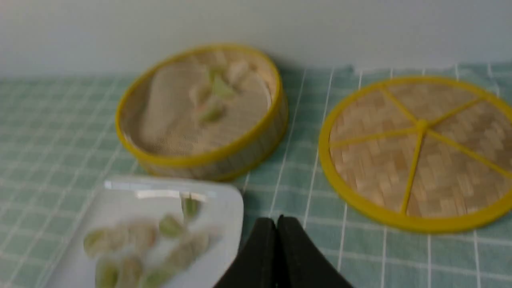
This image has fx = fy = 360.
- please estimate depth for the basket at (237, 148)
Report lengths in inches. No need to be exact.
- 19 in
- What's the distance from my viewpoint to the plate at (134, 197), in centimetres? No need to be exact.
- 54 cm
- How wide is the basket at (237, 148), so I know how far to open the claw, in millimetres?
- 247 mm
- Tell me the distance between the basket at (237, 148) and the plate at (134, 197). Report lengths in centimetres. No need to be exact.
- 18 cm
